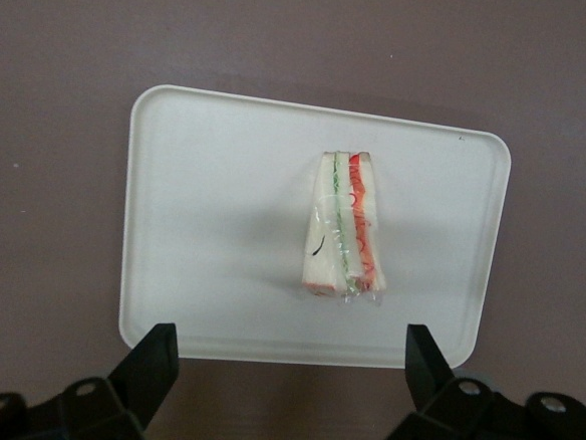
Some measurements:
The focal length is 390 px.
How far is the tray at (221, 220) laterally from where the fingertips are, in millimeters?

87 to the left

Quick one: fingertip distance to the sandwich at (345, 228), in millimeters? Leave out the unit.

193

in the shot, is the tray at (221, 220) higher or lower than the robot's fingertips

higher

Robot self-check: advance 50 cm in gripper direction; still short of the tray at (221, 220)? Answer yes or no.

no

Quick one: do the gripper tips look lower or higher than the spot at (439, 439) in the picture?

higher

